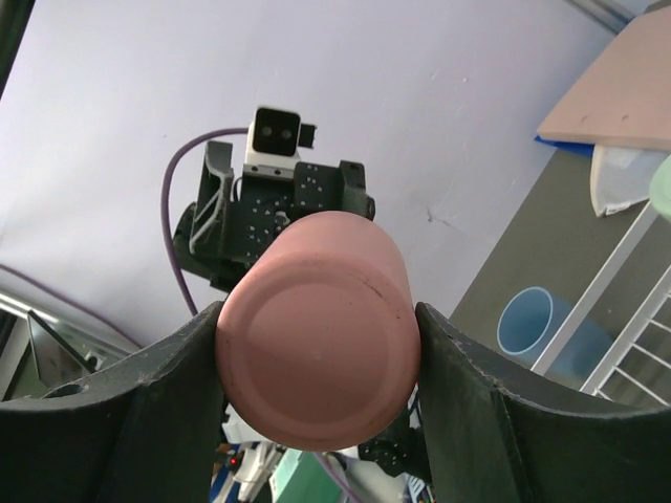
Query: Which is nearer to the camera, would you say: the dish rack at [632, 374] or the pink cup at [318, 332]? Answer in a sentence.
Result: Between the dish rack at [632, 374] and the pink cup at [318, 332], the one that comes first in depth is the pink cup.
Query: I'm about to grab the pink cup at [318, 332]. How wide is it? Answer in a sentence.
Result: The pink cup at [318, 332] has a width of 58 mm.
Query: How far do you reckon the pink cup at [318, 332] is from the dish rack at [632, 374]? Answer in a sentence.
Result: distance from the pink cup at [318, 332] to the dish rack at [632, 374] is roughly 426 mm
